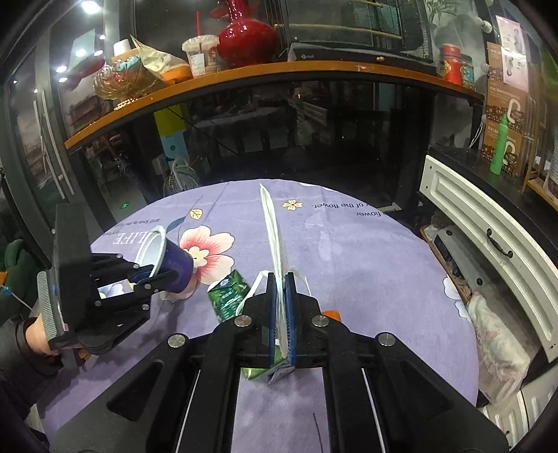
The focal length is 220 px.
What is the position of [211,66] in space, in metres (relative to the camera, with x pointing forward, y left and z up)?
(0.413, 0.172, 0.403)

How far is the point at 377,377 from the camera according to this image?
2.15 inches

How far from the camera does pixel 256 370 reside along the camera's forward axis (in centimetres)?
14.6

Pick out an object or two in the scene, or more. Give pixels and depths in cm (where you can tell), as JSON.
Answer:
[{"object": "carton", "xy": [228, 293], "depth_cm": 20.9}, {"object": "white folded face mask", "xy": [272, 223]}, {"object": "white cabinet", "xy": [488, 237]}, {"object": "cup", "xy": [171, 261], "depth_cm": 23.3}, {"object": "wooden shelf", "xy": [279, 70], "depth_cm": 41.5}, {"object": "purple flowered cloth", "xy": [366, 279], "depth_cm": 25.5}]

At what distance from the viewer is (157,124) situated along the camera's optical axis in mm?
946

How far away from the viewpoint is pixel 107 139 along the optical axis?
2.187ft

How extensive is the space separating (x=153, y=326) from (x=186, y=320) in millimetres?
53

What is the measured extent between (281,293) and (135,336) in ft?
0.826

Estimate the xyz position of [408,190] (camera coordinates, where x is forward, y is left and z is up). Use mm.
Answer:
(1172, -817, 223)

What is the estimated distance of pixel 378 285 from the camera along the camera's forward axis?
244 mm

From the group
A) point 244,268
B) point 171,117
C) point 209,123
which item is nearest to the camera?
point 244,268

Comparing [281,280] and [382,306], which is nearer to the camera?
[281,280]

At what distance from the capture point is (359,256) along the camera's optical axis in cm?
28.7

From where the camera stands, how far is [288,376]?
17.4 cm

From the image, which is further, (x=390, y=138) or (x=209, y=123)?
(x=209, y=123)

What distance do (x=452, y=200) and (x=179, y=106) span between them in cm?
144.8

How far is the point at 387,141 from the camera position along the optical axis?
1.250 metres

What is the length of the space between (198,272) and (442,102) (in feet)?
4.278
